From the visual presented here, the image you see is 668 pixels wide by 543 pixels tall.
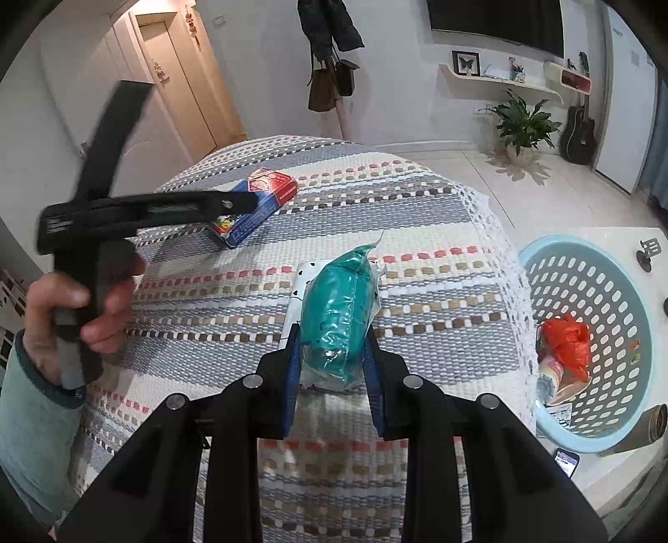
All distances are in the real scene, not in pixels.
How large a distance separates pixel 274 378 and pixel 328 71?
1.414 m

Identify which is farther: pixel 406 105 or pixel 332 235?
pixel 406 105

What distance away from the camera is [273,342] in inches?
6.37

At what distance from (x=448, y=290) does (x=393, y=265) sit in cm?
4.2

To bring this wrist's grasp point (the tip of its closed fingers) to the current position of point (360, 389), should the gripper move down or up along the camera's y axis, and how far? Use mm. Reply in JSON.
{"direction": "down", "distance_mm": 30}

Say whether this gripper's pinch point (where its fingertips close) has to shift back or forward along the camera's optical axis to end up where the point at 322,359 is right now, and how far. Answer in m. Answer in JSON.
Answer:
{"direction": "back", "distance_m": 0.024}

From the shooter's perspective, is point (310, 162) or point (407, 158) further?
point (407, 158)

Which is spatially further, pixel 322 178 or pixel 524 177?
pixel 524 177

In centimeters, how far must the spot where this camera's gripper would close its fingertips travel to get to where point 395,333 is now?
4.2

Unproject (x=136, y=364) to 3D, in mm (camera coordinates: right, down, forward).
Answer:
(-176, 83, 168)

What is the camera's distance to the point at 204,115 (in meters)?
2.497

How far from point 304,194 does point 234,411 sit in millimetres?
221

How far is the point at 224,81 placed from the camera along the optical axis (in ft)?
4.157

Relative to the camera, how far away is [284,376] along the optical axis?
8.2 centimetres

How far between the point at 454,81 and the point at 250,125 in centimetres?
143.5

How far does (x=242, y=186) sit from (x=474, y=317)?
0.233 metres

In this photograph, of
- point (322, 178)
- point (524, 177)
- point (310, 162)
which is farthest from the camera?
point (524, 177)

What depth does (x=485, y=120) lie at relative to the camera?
1.367m

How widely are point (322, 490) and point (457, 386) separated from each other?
0.310 feet

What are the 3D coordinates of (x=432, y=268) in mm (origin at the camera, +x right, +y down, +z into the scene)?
(69, -2, 170)

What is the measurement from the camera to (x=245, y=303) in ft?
0.606

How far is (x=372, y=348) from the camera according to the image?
98 mm

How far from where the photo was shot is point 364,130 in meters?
1.574

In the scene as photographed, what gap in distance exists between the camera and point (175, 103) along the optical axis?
1.957 meters

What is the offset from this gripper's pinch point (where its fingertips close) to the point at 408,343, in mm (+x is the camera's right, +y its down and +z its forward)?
(43, 6, 14)

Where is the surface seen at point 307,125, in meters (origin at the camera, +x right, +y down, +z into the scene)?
(-0.177, -0.999, 1.555)

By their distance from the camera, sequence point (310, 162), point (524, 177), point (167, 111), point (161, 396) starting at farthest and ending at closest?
point (167, 111), point (524, 177), point (310, 162), point (161, 396)
